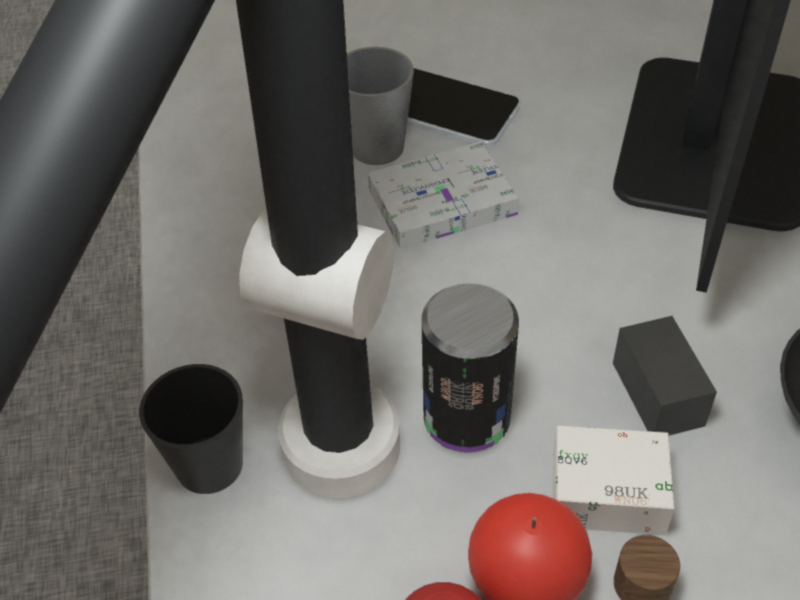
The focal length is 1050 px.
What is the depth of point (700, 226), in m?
0.927
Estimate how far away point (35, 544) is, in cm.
145.4
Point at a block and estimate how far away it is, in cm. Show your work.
Pixel: (663, 376)
Endpoints: (636, 324), (691, 429)
Size in the image = √((691 - 636)² + (429 - 324)²) = 119 px
True size ≈ 8.8 cm
Distance from the camera = focal length × true size / size in the image = 1050 × 8.8 / 119 = 77.6 cm
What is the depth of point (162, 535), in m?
0.742
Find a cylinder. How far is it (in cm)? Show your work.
Pixel: (646, 569)
Endpoints: (616, 567), (679, 567)
Size in the image = 679 - 616 = 63 px
True size ≈ 4.0 cm
Distance from the camera = focal length × true size / size in the image = 1050 × 4.0 / 63 = 66.7 cm
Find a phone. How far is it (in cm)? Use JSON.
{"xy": [460, 108], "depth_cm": 103.2}
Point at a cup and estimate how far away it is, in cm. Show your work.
Pixel: (381, 110)
Endpoints: (379, 47), (386, 163)
Size in the image = √((386 - 379)² + (163 - 47)²) = 116 px
True size ≈ 10.6 cm
Distance from the camera = focal length × true size / size in the image = 1050 × 10.6 / 116 = 95.9 cm
